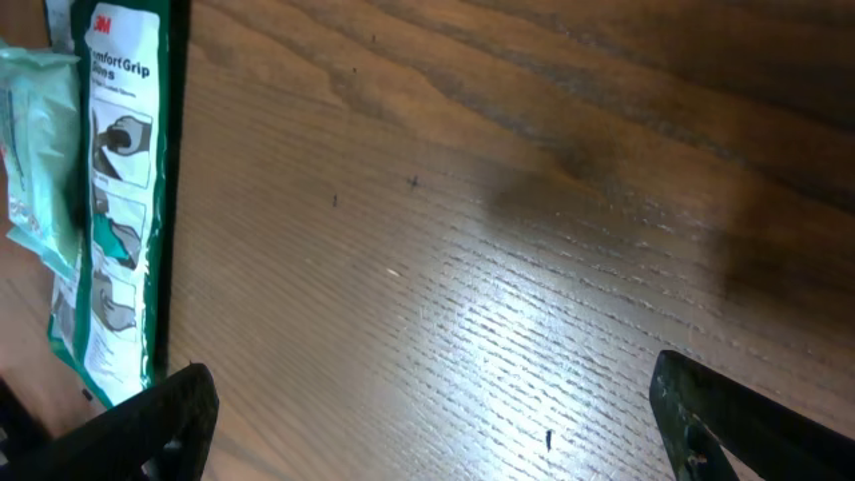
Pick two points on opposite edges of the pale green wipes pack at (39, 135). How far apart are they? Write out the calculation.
Actual span ≈ 12.3 cm
Edges: (39, 51), (41, 256)
Span in pixels = √((41 - 39)² + (256 - 51)²) = 205 px
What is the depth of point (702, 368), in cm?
8.3
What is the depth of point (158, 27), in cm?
19.6
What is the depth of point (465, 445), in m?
0.158
